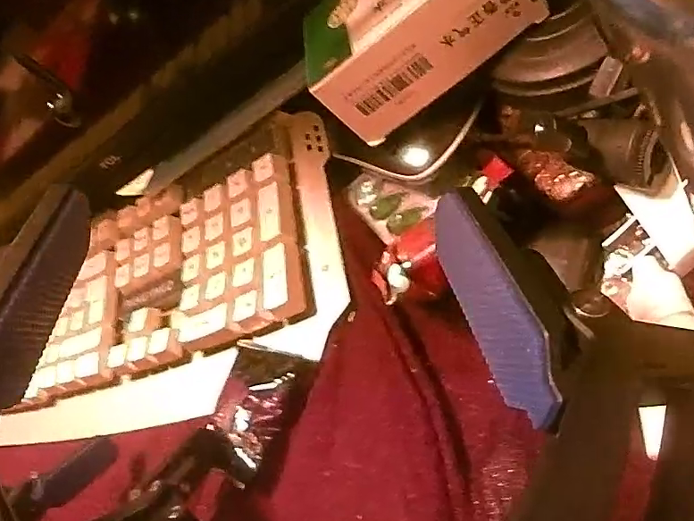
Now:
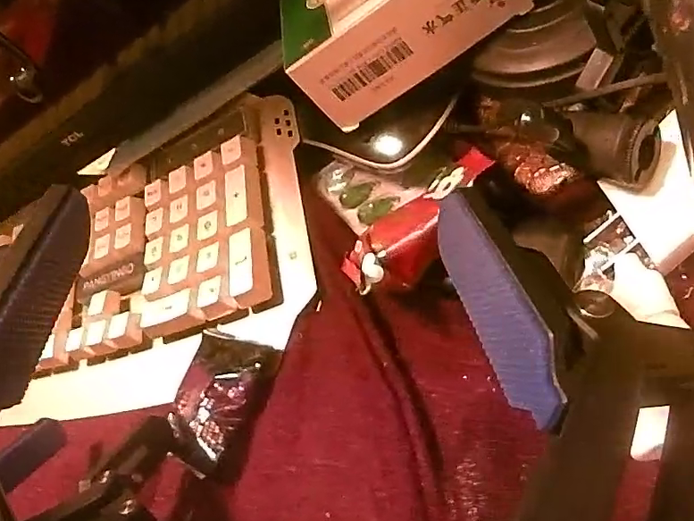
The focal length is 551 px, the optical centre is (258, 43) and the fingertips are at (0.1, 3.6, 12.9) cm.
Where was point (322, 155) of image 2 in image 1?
[352, 169]
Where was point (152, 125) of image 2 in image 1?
[187, 145]
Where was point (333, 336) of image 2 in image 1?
[364, 345]
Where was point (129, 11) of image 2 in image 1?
[162, 33]
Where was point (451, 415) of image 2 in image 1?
[478, 418]
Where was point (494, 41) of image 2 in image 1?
[511, 51]
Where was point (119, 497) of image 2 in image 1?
[166, 504]
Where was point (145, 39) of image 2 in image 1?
[178, 60]
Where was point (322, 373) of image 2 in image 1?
[354, 382]
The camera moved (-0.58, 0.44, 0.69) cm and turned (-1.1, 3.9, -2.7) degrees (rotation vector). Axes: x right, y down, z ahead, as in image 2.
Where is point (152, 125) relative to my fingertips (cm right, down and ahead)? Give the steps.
In image 1: (187, 145)
Lens distortion: small
With the camera's turn undone = (187, 145) rotated by (1.1, -3.9, 2.7) degrees = (144, 131)
Parallax in x = 144 - 152 = -8 px, too small to triangulate
Depth ≈ 34.4 cm
Right of the camera ≈ -6.8 cm
Down from the camera ≈ 5.3 cm
Offset = (right, down, depth) - fingertips = (-6.8, 5.3, 34.4) - (0.1, 3.6, 12.9) = (-6.9, 1.7, 21.5) cm
Between the fingers? no
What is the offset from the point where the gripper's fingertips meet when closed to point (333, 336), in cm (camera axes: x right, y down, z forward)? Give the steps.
In image 1: (364, 345)
Lens distortion: too large to triangulate
Depth ≈ 19.5 cm
Right of the camera ≈ 3.0 cm
Down from the camera ≈ 11.6 cm
Offset = (right, down, depth) - fingertips = (3.0, 11.6, 19.5) - (0.1, 3.6, 12.9) = (2.9, 8.0, 6.6) cm
Between the fingers? no
